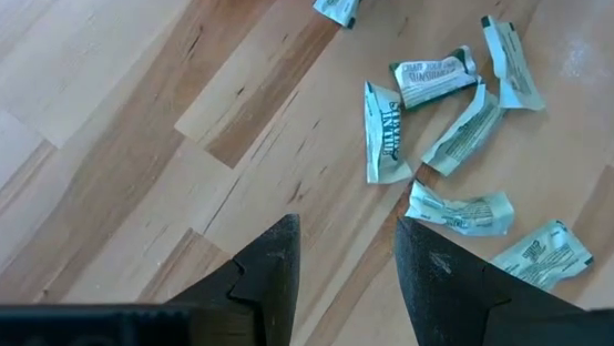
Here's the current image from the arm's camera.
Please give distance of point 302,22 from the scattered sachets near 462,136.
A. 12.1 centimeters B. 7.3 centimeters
A. 12.1 centimeters
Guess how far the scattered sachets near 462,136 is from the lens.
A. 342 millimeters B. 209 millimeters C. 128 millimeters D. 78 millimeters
B. 209 millimeters
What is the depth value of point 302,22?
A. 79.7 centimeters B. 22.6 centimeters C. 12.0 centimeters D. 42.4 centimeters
B. 22.6 centimeters
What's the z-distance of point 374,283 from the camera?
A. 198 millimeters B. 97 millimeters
A. 198 millimeters
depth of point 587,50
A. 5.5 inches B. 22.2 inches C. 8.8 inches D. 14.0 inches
C. 8.8 inches
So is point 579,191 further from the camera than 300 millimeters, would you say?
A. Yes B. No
B. No
